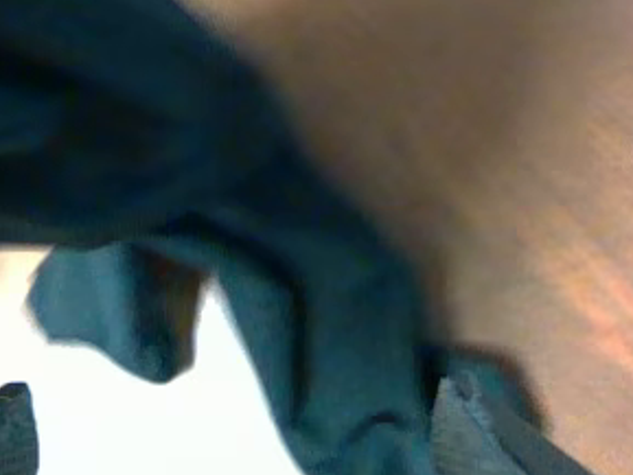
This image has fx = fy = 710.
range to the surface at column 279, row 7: 47.0 cm
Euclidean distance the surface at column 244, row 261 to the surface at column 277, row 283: 2.3 cm
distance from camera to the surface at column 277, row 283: 41.0 cm
